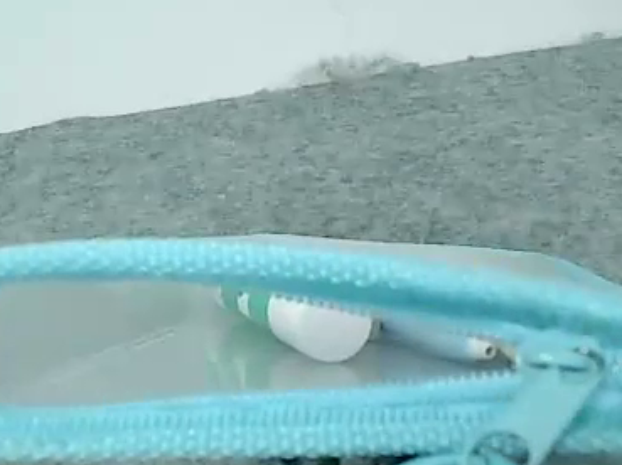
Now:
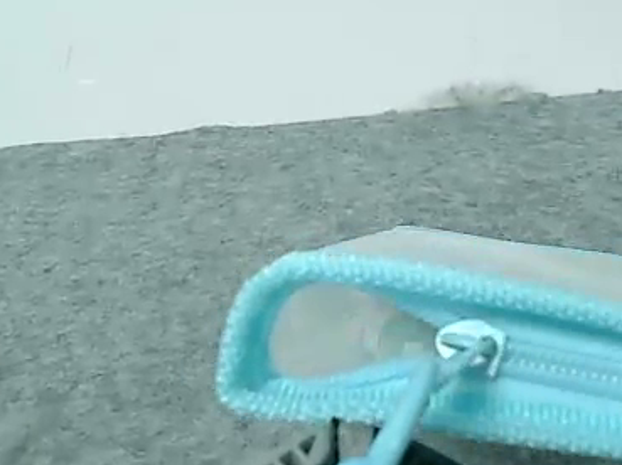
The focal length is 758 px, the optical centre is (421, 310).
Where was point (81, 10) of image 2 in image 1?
out of view
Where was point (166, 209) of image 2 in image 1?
[25, 209]
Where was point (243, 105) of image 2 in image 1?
[103, 93]
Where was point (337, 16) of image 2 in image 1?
out of view
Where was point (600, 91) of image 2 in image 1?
[471, 58]
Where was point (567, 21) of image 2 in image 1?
out of view
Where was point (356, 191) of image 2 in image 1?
[228, 175]
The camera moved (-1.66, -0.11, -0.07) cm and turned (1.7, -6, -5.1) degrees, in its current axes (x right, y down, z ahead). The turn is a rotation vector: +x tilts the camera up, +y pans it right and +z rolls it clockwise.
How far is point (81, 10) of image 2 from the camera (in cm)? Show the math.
Same point in image 1: out of view, so can't triangulate
Estimated depth ≈ 40.4 cm
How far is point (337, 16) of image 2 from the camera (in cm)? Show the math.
Same point in image 1: out of view, so can't triangulate
Estimated depth ≈ 41.7 cm
